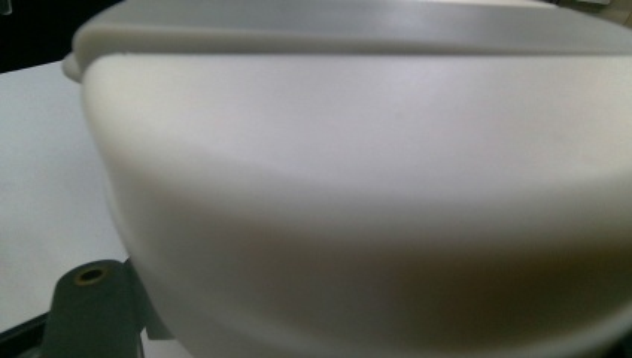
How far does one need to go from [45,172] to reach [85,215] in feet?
0.189

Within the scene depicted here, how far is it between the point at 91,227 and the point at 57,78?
234 mm

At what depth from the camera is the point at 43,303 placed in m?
0.136

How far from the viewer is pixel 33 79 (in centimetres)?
30.9

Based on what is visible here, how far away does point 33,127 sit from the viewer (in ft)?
0.797

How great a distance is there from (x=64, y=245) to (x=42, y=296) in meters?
0.028

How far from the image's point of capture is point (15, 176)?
0.650ft

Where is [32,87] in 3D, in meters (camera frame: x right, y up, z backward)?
(-0.262, 0.084, -0.297)

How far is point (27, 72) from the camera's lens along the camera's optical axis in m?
0.323

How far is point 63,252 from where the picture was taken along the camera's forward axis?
0.156 meters

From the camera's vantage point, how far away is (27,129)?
241 millimetres

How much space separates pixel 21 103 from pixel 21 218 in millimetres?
158

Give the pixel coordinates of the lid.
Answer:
(373,185)

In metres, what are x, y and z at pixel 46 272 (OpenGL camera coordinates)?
(-0.123, -0.043, -0.147)

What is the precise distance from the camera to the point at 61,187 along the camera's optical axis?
192mm
